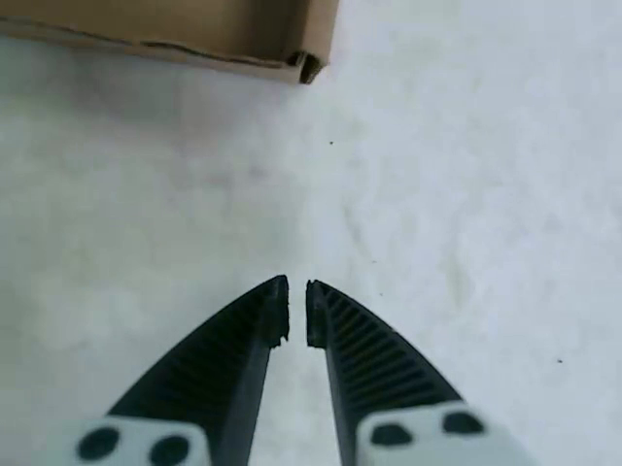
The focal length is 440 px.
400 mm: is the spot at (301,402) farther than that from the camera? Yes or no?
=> no
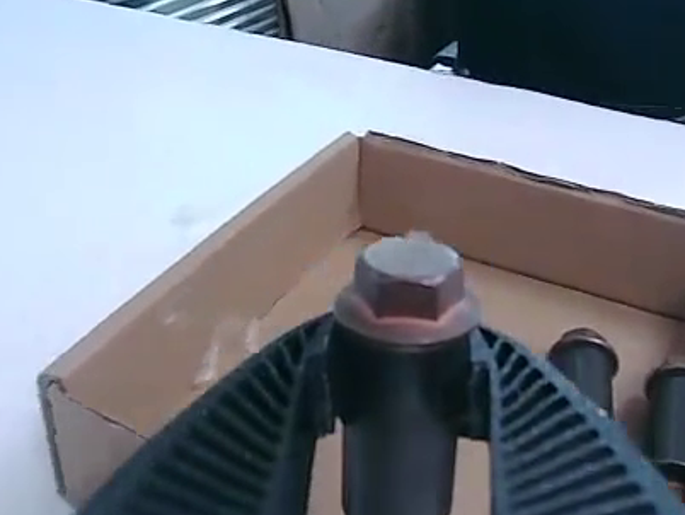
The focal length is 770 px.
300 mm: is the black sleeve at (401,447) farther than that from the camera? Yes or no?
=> no
